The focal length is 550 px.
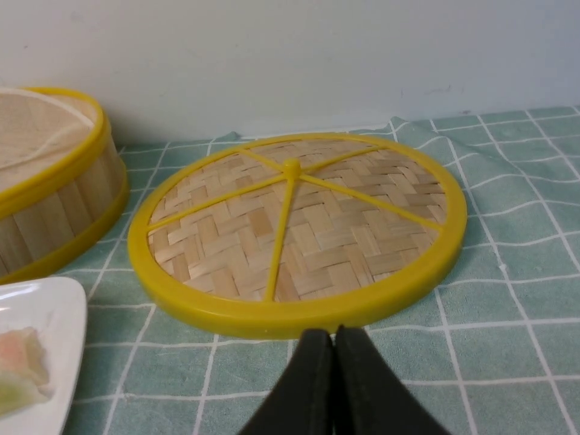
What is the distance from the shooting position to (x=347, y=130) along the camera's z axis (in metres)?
0.570

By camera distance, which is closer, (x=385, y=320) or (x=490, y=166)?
(x=385, y=320)

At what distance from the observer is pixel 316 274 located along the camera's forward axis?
1.130ft

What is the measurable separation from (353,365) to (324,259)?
10.23 inches

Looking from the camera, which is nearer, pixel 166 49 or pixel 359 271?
pixel 359 271

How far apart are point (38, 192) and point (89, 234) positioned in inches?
2.24

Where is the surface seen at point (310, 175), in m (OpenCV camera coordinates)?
(0.017, -0.033, 0.436)

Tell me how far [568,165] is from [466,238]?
0.447ft

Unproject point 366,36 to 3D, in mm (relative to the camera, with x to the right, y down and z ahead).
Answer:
(71, -169, 512)

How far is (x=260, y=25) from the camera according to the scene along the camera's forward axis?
514mm

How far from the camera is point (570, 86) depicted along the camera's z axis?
527mm

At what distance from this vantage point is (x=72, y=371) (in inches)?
12.24

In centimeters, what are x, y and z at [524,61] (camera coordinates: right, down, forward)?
(22.3, -14.8, 51.6)

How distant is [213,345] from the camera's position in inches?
13.09

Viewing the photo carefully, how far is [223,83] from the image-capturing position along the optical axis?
552mm

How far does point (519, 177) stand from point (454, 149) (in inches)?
2.81

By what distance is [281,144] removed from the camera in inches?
19.82

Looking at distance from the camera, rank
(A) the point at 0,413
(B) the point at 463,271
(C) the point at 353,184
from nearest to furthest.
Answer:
1. (A) the point at 0,413
2. (B) the point at 463,271
3. (C) the point at 353,184

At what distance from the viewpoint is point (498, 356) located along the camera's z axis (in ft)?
0.975

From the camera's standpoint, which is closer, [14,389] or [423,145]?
[14,389]

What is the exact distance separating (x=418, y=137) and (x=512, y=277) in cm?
20.6

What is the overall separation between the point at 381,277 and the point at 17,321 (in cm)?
23.6

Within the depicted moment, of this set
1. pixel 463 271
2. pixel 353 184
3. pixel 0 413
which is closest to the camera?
pixel 0 413
